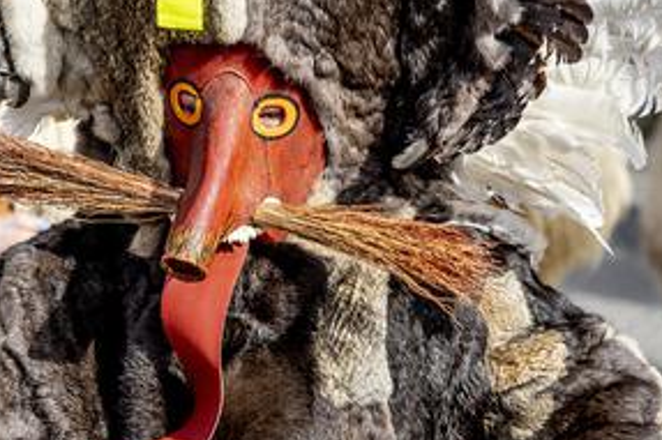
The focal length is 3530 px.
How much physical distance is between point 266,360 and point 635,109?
0.55 m

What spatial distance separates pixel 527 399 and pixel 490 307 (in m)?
0.15

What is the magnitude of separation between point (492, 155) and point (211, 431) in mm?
617

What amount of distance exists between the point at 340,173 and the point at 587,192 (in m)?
0.33

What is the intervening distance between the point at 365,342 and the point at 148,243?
292 mm

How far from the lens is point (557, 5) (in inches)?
159

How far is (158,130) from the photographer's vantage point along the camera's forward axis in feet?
14.3

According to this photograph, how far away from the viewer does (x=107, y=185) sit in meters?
4.19

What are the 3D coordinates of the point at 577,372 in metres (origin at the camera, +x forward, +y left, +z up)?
(4.29, -0.30, -0.18)

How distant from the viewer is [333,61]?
4233 mm

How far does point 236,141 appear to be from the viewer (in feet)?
13.5

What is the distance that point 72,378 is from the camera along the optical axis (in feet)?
14.6

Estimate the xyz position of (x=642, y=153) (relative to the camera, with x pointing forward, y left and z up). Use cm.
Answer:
(429, -38, 8)

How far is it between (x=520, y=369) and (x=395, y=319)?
0.54 ft

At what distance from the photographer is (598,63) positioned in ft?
14.2

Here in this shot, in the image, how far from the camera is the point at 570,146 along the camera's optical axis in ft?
14.4

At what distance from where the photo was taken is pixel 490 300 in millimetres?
4385

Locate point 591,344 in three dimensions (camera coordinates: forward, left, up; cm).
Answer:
(434, -32, -15)
